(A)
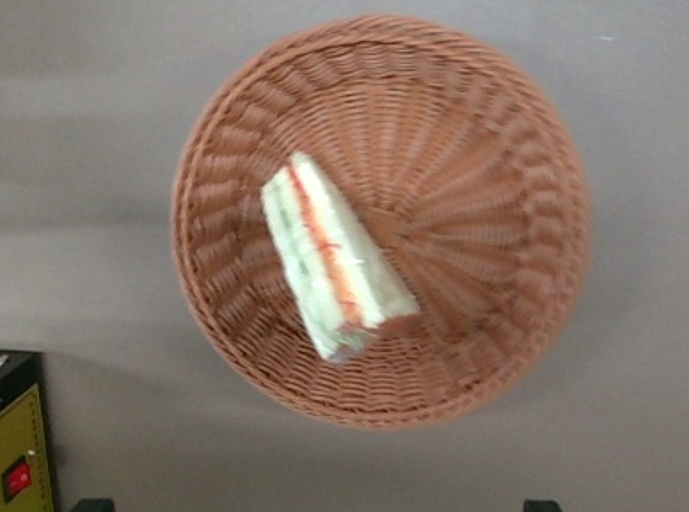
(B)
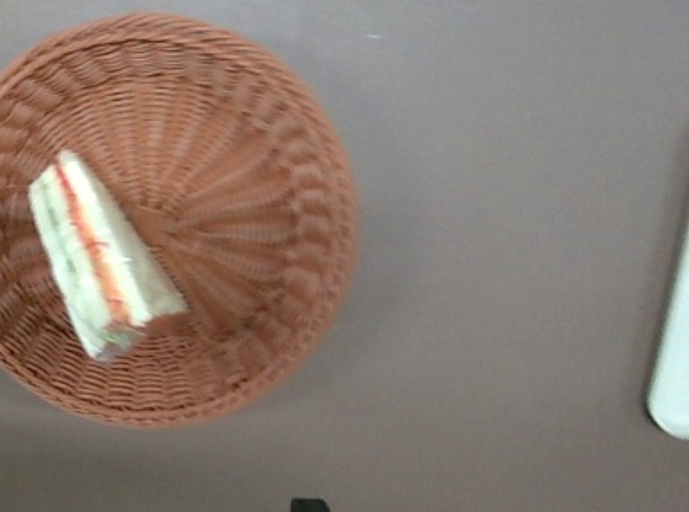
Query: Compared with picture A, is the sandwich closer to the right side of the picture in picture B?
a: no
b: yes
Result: a: no
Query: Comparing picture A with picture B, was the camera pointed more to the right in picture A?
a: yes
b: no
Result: b: no
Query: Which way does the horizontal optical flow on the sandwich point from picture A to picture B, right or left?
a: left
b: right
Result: a: left
